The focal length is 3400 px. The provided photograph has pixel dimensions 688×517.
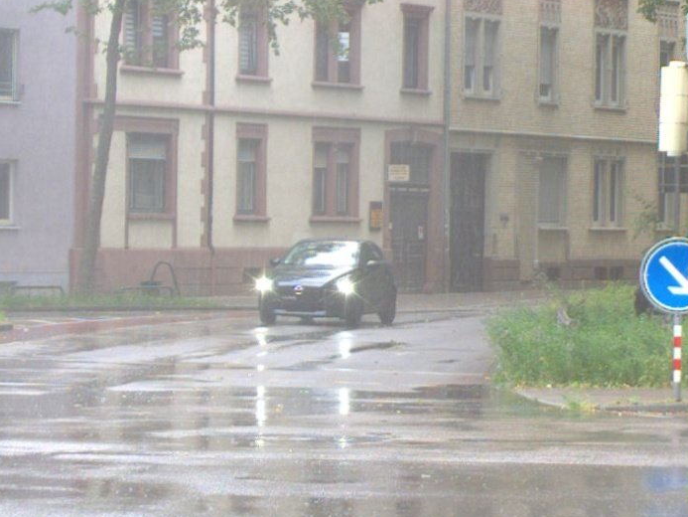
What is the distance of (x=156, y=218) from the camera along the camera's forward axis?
253ft

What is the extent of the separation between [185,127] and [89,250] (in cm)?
452

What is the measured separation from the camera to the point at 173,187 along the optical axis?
259ft

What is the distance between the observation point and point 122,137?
7603cm

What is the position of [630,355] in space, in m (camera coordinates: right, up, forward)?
(2.95, -0.99, 35.08)

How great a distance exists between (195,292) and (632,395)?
41.9m

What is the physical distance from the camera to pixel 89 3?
6781cm

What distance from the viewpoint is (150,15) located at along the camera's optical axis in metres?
69.8

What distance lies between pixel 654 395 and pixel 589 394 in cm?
69

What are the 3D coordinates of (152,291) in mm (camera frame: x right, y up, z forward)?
(-4009, -695, 70965)

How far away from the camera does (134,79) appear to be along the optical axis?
76.4m

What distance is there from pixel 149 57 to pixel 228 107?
9346mm

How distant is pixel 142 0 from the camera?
7647 cm

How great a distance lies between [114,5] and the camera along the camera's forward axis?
2986 inches

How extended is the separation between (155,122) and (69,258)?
4408mm

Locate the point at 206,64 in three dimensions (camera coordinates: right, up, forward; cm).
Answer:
(-315, 446, 7857)

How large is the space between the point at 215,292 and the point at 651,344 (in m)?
37.9

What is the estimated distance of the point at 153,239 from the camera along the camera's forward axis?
7705cm
